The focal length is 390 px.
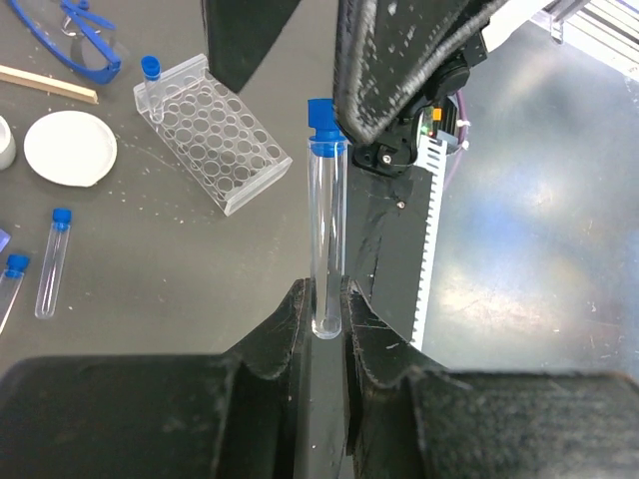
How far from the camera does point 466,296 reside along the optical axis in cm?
44.2

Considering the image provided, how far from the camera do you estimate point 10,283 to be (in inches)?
11.78

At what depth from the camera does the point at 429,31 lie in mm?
87

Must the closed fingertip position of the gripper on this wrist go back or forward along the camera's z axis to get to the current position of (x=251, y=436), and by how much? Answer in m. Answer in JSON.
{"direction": "back", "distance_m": 0.096}

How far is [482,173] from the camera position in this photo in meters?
0.497

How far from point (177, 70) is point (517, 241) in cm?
43.2

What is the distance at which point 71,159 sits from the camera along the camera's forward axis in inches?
12.69

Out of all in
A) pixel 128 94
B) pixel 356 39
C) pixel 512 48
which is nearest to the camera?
pixel 356 39

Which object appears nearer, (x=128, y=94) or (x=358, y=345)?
(x=358, y=345)

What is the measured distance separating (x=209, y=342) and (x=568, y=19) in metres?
0.754

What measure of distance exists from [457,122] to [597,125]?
0.281m

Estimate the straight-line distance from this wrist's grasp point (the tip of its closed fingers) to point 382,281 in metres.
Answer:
0.268

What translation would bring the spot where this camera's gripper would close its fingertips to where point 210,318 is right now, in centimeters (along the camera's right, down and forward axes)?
(-10.2, 5.1, 19.5)

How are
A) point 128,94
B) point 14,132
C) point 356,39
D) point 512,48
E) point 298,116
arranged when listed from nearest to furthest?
point 356,39 → point 14,132 → point 128,94 → point 298,116 → point 512,48

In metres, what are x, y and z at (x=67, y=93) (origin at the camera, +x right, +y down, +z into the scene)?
(-0.229, -0.131, 0.343)

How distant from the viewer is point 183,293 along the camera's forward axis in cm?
34.1

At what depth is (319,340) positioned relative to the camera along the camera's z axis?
1.223ft

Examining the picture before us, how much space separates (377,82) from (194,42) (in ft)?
1.278

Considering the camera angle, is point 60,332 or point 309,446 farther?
point 309,446

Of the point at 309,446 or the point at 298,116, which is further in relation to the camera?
the point at 298,116

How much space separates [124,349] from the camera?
0.316 metres

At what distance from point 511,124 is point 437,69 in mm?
243

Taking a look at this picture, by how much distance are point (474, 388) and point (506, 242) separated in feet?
1.633

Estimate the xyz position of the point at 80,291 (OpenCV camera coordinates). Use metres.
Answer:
(-0.199, 0.042, 0.315)

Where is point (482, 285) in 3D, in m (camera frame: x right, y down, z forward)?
(0.184, 0.053, 0.453)

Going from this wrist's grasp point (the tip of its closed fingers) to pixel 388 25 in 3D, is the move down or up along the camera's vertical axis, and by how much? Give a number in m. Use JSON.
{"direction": "up", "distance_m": 0.064}

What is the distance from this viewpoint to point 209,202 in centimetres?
36.9
